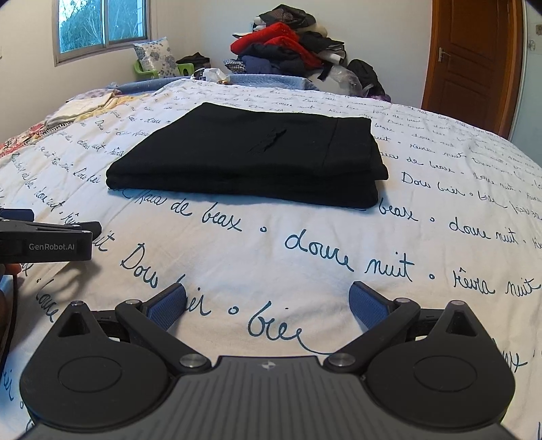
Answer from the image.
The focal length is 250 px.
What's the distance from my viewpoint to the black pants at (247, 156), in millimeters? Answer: 221 mm.
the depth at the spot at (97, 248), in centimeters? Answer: 17 cm.
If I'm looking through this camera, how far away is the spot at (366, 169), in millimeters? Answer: 201 mm.
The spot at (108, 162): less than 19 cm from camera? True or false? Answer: False.
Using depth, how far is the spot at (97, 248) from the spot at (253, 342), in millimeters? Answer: 144 mm.
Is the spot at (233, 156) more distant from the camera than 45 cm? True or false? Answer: False.
